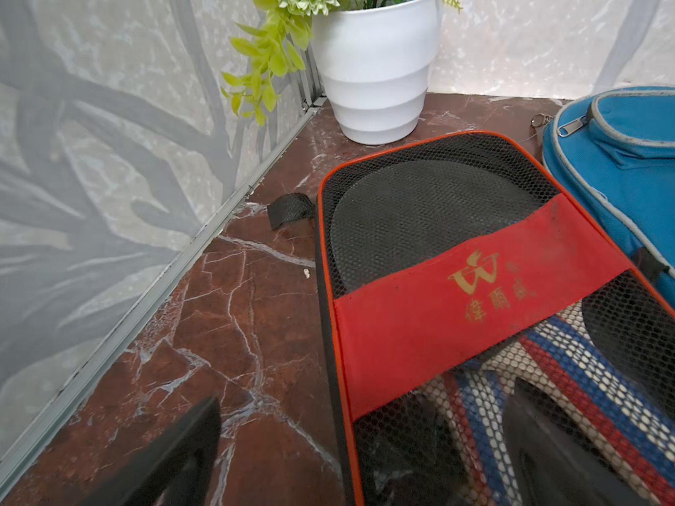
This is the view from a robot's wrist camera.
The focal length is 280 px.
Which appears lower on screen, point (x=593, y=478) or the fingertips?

point (x=593, y=478)

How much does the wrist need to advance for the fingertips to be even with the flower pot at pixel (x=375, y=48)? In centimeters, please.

20.8 centimeters

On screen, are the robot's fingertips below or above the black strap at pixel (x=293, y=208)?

below

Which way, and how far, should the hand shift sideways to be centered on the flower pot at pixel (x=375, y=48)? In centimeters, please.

1.2 centimeters right

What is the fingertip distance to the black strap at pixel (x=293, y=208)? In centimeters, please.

17.1 centimeters

